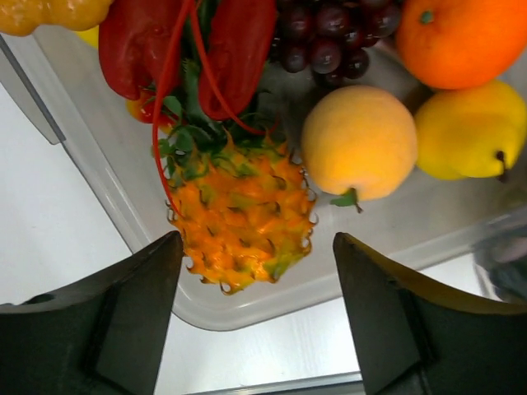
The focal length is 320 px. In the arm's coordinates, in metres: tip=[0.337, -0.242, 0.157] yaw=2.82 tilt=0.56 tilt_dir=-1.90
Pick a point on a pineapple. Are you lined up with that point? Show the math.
Pineapple: pixel (244, 201)
Where the gripper would land: (261, 213)
Gap right in the picture ≈ -0.010 m
Gap up in the picture ≈ 0.007 m
Picture right, in the arm's axes = (cos(yaw), sin(yaw)) = (cos(2.82), sin(2.82)) = (-0.949, 0.316)
Picture up, in the arm's axes = (-sin(yaw), cos(yaw)) = (-0.316, -0.949)
Move = gap right * picture right + gap up * picture up = -0.010 * (-0.949, 0.316) + 0.007 * (-0.316, -0.949) = (0.007, -0.010) m
New position = tip + move = (0.337, -0.242) + (0.007, -0.010) = (0.344, -0.252) m
Distance to move = sqrt(0.007^2 + (-0.010)^2) = 0.012 m
Lined up (within 0.02 m)? 0.012 < 0.02, so yes
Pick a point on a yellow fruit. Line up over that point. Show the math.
Yellow fruit: pixel (359, 143)
Where the gripper would land: (261, 213)
Gap right in the picture ≈ 0.060 m
Gap up in the picture ≈ 0.039 m
Picture right, in the arm's axes = (cos(yaw), sin(yaw)) = (cos(2.82), sin(2.82)) = (-0.949, 0.316)
Picture up, in the arm's axes = (-sin(yaw), cos(yaw)) = (-0.316, -0.949)
Move = gap right * picture right + gap up * picture up = 0.060 * (-0.949, 0.316) + 0.039 * (-0.316, -0.949) = (-0.069, -0.018) m
New position = tip + move = (0.337, -0.242) + (-0.069, -0.018) = (0.268, -0.260) m
Distance to move = sqrt((-0.069)^2 + (-0.018)^2) = 0.071 m
Lined up already (within 0.02 m)? 0.071 >= 0.02, so no
